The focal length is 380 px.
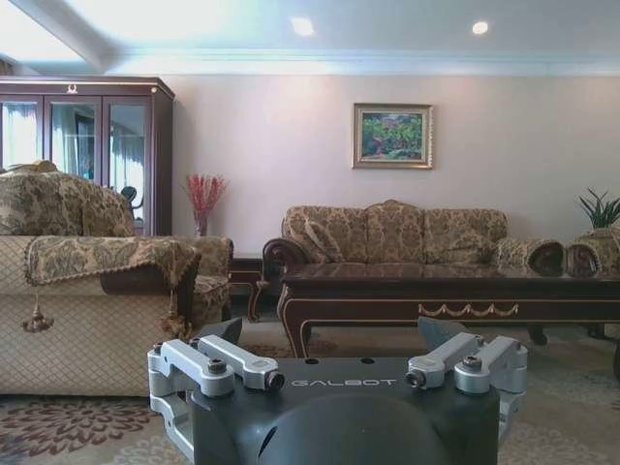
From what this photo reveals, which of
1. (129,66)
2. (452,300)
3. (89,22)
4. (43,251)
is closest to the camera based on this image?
(43,251)

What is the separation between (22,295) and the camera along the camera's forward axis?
144.0 cm

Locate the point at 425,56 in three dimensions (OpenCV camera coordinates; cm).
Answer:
(113.9, -180.1, 377.4)

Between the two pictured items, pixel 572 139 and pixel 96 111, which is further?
pixel 572 139

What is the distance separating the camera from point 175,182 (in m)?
3.779

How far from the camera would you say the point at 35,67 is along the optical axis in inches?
145.49

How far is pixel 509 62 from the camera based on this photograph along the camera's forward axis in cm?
378.4

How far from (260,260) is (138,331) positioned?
57.51 inches

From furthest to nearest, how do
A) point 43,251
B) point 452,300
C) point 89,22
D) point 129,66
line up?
point 129,66 → point 89,22 → point 452,300 → point 43,251

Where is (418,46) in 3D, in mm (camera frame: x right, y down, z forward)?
(1038, -1848, 3656)

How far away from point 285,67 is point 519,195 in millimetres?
2658

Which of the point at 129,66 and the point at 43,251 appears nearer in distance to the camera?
the point at 43,251

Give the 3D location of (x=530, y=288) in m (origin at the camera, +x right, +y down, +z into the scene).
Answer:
(0.978, 0.226, 1.692)

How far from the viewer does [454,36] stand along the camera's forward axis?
3472 mm

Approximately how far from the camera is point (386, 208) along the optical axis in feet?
11.633

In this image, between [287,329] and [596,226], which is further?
[596,226]

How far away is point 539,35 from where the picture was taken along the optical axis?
3.441 metres

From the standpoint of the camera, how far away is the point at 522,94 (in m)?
3.782

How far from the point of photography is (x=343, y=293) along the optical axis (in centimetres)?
169.6

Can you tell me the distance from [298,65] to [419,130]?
136.4cm

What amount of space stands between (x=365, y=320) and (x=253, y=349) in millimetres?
878

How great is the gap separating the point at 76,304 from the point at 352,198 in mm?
2745

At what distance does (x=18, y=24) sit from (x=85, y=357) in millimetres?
2925
